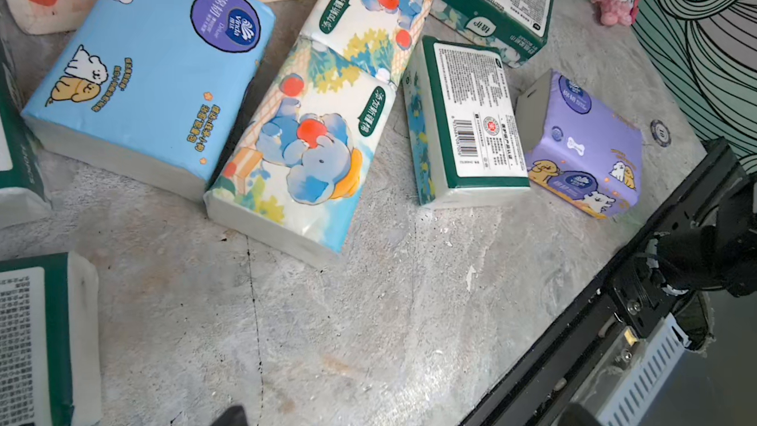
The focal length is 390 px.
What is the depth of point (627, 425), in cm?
38.8
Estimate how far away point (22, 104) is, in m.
0.242
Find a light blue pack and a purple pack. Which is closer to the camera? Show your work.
Light blue pack: at (153, 66), depth: about 24.5 cm
Purple pack: at (584, 143), depth: about 39.4 cm
Comparison: 24.5 < 39.4
Closer to the camera: light blue pack
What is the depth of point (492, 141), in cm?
34.4
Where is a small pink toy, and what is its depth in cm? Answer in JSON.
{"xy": [615, 0], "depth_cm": 56.5}
